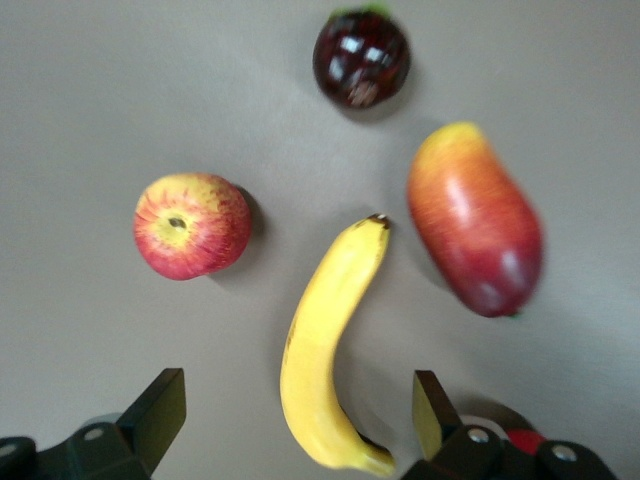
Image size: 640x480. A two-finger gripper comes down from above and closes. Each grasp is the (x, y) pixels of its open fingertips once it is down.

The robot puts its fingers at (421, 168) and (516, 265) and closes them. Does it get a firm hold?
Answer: No

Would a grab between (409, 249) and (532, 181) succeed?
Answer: Yes

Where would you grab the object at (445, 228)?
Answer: [[410, 257], [537, 184]]

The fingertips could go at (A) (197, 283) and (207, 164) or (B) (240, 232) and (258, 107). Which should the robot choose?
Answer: A

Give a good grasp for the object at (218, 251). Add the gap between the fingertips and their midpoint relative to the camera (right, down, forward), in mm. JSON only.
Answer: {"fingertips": [[191, 159], [206, 287]], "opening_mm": 90, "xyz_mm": [-87, -14, 271]}

